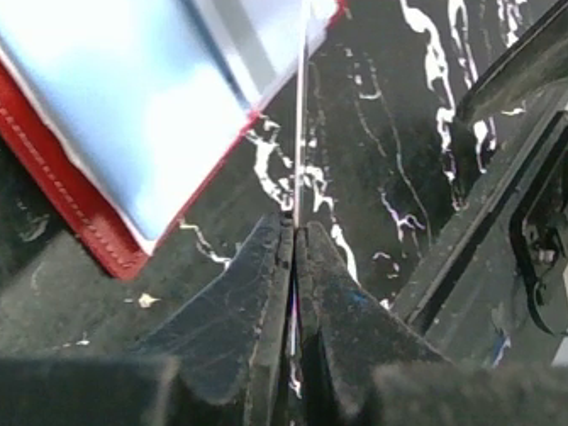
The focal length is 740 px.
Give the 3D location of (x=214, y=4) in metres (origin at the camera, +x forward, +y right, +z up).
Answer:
(0.247, -0.024, 0.072)

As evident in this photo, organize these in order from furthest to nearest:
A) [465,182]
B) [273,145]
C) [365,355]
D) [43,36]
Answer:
1. [465,182]
2. [273,145]
3. [43,36]
4. [365,355]

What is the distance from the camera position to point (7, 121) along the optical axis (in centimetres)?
19.7

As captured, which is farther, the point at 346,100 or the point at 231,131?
the point at 346,100

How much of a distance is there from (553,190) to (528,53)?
0.34 meters

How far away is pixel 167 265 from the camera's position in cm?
24.9

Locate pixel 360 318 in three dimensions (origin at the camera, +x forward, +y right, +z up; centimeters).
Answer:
(9.4, 1.0, -1.3)

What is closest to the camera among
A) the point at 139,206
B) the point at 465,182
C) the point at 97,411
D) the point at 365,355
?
the point at 97,411

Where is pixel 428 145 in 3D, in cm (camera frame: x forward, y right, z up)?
(37.8, 7.5, 3.6)

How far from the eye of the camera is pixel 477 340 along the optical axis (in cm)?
43.0

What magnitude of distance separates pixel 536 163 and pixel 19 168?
37.3 centimetres

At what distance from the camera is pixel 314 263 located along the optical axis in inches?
4.55

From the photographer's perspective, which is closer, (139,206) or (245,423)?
(245,423)

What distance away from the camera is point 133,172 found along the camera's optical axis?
0.22m

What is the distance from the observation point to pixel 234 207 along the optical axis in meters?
0.27

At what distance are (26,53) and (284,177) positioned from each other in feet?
0.41

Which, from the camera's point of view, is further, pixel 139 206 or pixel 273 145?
pixel 273 145

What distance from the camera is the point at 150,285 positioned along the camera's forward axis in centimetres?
24.3

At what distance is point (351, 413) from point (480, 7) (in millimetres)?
418

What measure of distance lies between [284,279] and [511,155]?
14.99 inches

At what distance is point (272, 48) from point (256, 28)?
1.1 centimetres

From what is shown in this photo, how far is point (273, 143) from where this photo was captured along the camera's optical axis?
287mm

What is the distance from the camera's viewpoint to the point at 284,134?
292mm
